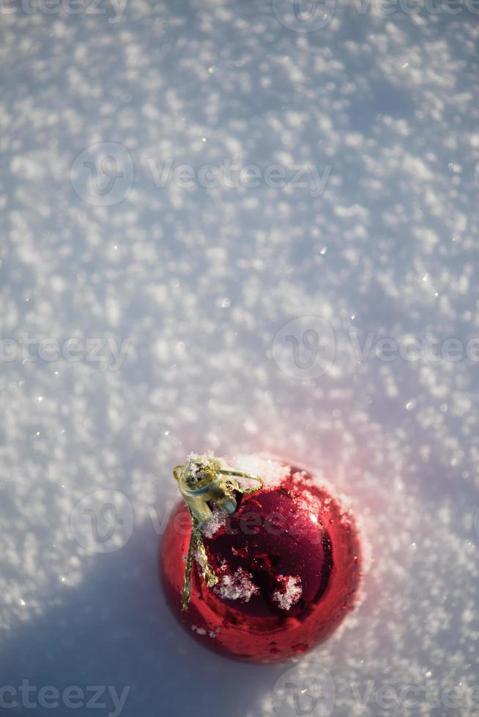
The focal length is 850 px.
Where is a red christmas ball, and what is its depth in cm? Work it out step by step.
Position in the image: (266, 565)
Edges: (188, 631), (338, 502)
Size in pixels = √((338 - 188)² + (631 - 502)²) = 198 px
Actual size ≈ 6.0 cm
Distance = focal length · actual size / size in pixels = 850 · 6.0 / 198 = 25.8 cm
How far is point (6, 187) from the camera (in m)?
0.302
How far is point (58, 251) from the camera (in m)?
0.296
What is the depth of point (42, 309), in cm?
29.5
